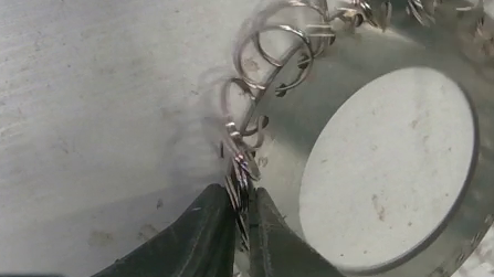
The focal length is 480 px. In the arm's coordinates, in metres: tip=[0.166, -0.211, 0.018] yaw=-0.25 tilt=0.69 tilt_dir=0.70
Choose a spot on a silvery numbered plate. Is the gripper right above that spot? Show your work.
Silvery numbered plate: at (424, 27)
Going straight down, the gripper lands at: (226, 182)
Gap right in the picture ≈ 0.076 m
Gap up in the picture ≈ 0.047 m
Picture right, in the arm's axes = (cos(yaw), sin(yaw)) = (cos(-0.25), sin(-0.25)) = (0.969, -0.247)
Picture up, in the arm's axes = (-sin(yaw), cos(yaw)) = (0.247, 0.969)
Move = gap right × picture right + gap up × picture up = 0.076 × (0.969, -0.247) + 0.047 × (0.247, 0.969) = (0.085, 0.027) m
New position = tip + move = (0.166, -0.211) + (0.085, 0.027) = (0.251, -0.184) m
Length of the move = √(0.085² + 0.027²) = 0.089 m
Lined up (within 0.02 m)? 0.089 ≥ 0.02, so no
